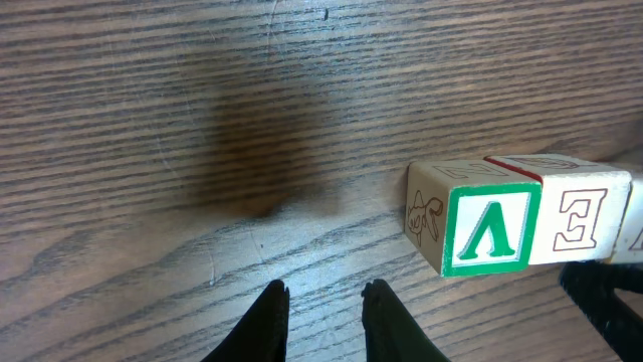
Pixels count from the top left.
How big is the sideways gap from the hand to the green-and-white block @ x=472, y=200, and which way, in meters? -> right 0.044
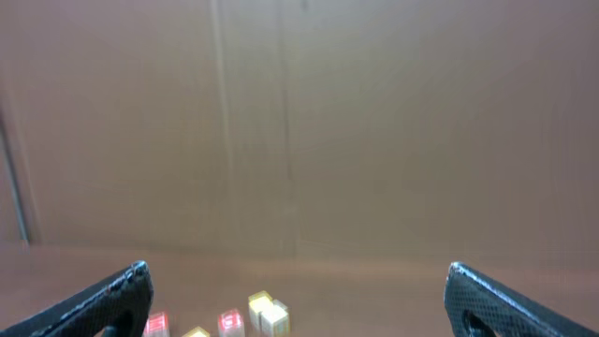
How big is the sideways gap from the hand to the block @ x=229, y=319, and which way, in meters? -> left 0.096
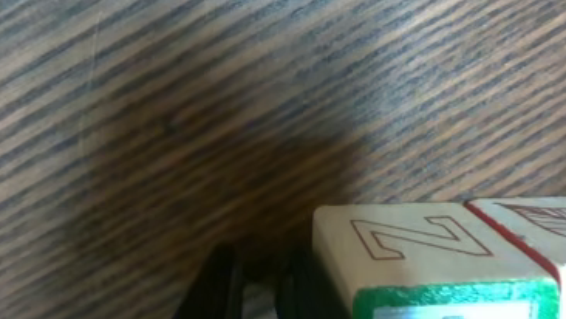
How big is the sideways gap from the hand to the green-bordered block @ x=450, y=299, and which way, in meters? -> right 0.028
